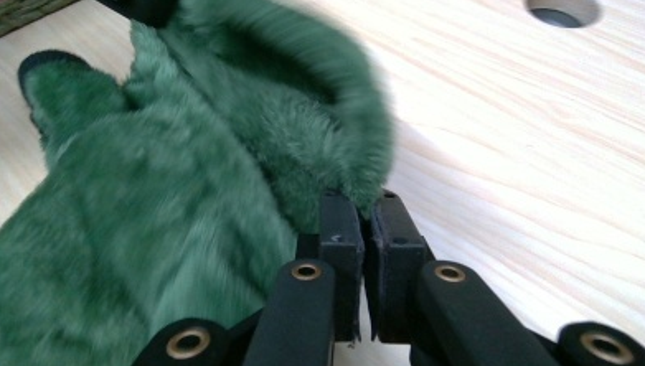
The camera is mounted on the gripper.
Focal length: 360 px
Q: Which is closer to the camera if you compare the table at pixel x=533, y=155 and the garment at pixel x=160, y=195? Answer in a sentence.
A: The garment sits closer.
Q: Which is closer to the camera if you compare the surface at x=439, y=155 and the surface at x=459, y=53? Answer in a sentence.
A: The surface at x=439, y=155 sits closer.
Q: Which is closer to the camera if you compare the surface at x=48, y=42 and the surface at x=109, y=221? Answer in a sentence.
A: The surface at x=109, y=221 sits closer.
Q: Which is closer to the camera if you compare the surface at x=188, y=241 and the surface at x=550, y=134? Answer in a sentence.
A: The surface at x=188, y=241 sits closer.
